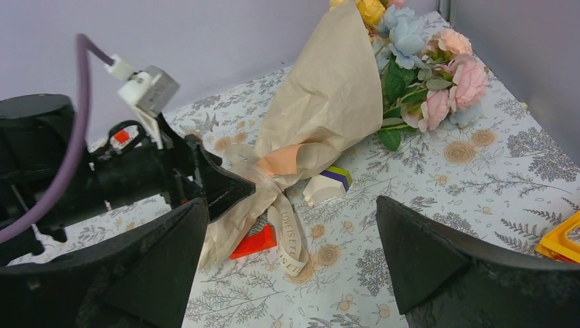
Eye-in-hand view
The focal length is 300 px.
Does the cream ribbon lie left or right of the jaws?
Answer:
Left.
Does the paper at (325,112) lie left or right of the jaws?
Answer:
Right.
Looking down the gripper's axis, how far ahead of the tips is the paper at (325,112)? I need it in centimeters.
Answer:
22.3cm.
